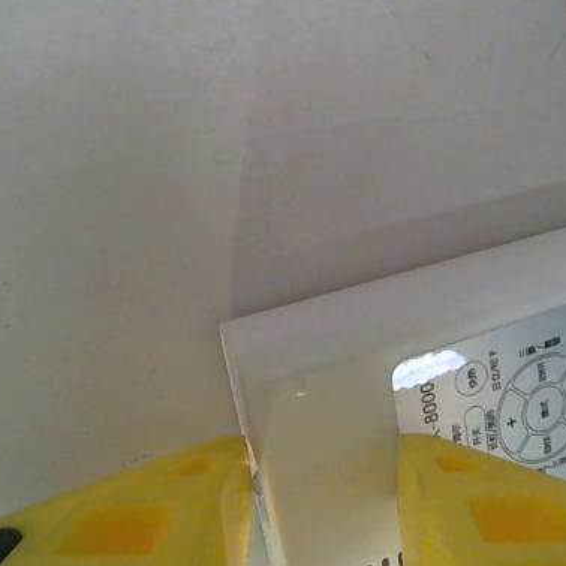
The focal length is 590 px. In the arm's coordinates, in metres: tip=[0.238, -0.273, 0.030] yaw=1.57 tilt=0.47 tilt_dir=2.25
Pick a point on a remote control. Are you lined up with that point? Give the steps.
Remote control: pixel (506, 366)
Spot straight below the gripper: (322, 463)
Offset right in the image ≈ 0.031 m
Offset up in the image ≈ 0.014 m
Image right, in the arm's axes = (cos(yaw), sin(yaw)) = (cos(1.57), sin(1.57)) = (0.001, 1.000)
Image up, in the arm's axes = (-sin(yaw), cos(yaw)) = (-1.000, 0.001)
Move = offset right · image right + offset up · image up = 0.031 · (0.001, 1.000) + 0.014 · (-1.000, 0.001) = (-0.014, 0.031) m
Target = tip + move = (0.238, -0.273) + (-0.014, 0.031) = (0.224, -0.242) m
Length of the move = √((-0.014)² + 0.031²) = 0.034 m
Lined up (within 0.02 m)? 0.034 ≥ 0.02, so no
